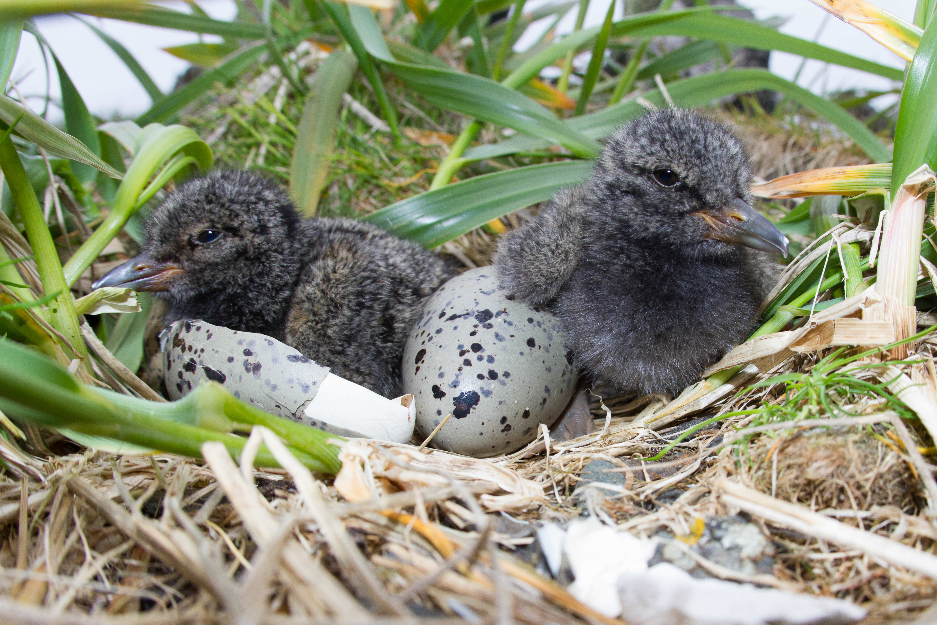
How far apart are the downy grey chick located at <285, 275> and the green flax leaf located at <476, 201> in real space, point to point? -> about 53 millimetres
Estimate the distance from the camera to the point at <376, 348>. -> about 168 millimetres
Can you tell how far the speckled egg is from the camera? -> about 153 millimetres
